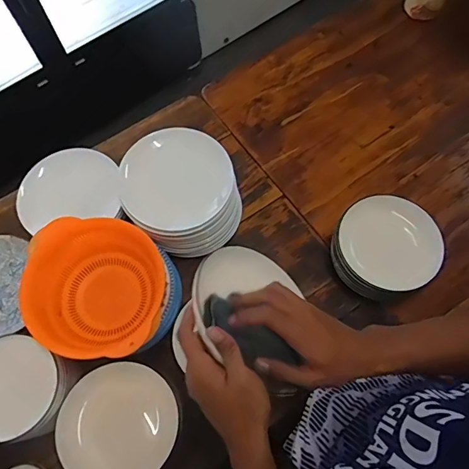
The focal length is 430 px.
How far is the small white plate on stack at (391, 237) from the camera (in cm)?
80.6
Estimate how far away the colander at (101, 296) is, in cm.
74.0
